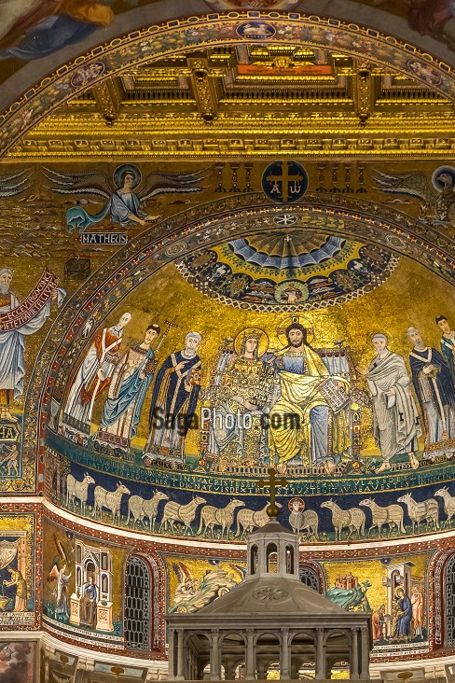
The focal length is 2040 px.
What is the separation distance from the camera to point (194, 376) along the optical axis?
34128mm

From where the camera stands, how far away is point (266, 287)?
33.6m

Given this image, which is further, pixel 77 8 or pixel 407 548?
pixel 407 548

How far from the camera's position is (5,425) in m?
31.7

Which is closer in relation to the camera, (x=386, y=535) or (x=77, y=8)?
(x=77, y=8)

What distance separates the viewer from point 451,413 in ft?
110

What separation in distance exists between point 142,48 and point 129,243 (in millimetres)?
9656

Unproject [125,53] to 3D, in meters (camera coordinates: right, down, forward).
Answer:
(-1.06, -2.98, 21.30)

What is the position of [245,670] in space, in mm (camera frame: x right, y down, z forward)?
(242, 4362, 26961)

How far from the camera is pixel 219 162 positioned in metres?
30.2

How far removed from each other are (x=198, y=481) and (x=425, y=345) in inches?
180

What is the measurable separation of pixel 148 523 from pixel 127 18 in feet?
48.1

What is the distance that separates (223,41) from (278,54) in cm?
656

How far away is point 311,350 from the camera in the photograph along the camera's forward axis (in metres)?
34.3

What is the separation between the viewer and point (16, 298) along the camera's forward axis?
103 feet

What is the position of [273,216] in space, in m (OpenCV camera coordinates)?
(0.70, -1.89, 30.93)

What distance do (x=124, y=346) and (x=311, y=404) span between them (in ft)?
11.8

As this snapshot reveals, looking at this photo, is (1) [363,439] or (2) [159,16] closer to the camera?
(2) [159,16]

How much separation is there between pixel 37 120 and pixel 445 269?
35.4ft

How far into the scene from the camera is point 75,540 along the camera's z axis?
32961 millimetres

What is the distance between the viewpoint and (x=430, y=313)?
33.0m
